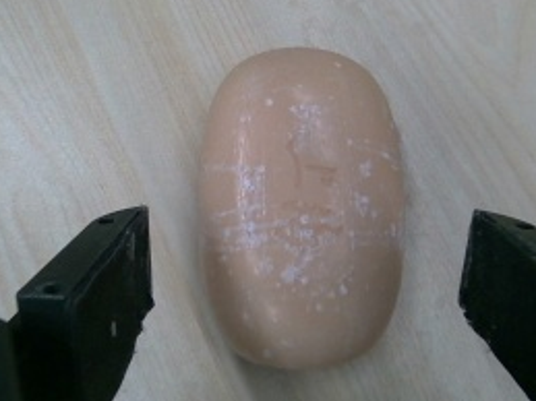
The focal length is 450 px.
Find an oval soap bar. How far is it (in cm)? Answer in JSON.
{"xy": [301, 180], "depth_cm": 12.0}
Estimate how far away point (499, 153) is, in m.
0.150
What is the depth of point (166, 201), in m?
0.144
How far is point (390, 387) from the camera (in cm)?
14.0
